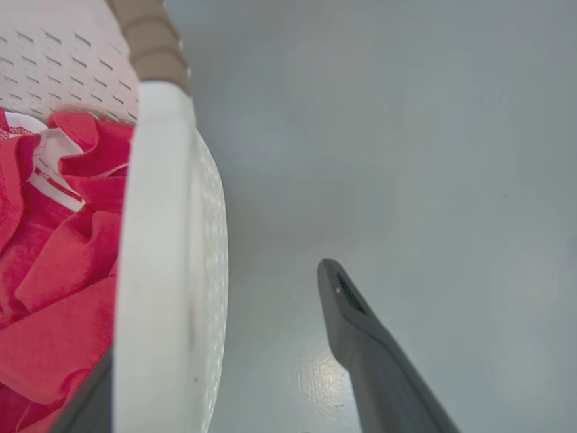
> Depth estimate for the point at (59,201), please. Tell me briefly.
The point at (59,201) sits about 16.9 cm away.
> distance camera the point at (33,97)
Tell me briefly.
I'd say 14.9 cm.
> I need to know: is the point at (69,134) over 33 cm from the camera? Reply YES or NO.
NO
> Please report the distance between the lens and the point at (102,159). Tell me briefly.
It's about 15.6 cm away.
